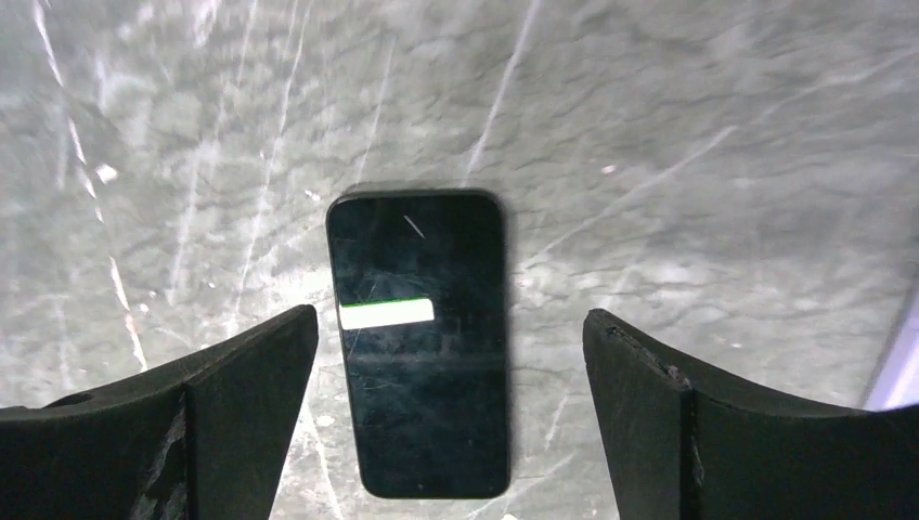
Please report the distance between the lens and the black phone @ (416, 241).
1) 8.4 cm
2) 18.9 cm
3) 28.3 cm
4) 12.6 cm
2) 18.9 cm
The black phone is on the left or the right of the end effector?
1) right
2) left
2) left
